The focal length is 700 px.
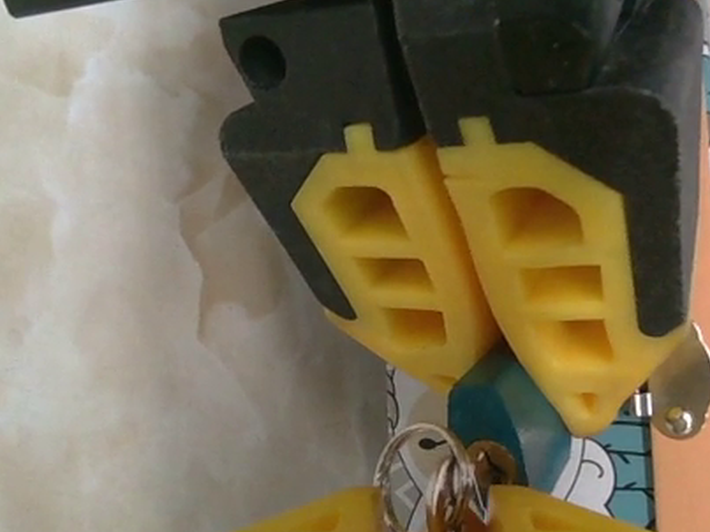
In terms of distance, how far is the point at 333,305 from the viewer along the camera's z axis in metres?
0.106

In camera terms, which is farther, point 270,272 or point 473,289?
point 270,272

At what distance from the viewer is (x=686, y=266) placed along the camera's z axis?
7.7 cm

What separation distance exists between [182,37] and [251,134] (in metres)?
0.111

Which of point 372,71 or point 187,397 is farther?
point 187,397

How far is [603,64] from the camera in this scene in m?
0.064

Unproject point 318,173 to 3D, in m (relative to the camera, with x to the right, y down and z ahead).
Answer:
(-0.004, -0.011, 0.085)

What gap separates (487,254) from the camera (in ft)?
0.279

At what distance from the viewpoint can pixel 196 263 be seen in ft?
0.587

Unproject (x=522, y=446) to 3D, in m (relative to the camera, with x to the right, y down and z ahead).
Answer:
(0.024, 0.026, 0.097)

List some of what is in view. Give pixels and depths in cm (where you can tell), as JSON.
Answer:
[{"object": "thin silvery ring", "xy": [413, 467]}, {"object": "pale marbled table", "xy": [83, 356], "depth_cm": 16.1}]

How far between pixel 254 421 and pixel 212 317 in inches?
1.15

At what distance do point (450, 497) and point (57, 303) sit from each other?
10.3cm

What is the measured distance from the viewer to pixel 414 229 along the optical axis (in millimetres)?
87

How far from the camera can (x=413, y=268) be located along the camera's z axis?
0.097 metres

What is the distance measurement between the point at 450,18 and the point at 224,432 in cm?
13.9

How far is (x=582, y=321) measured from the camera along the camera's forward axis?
95 mm

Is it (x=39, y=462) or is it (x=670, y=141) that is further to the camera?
(x=39, y=462)
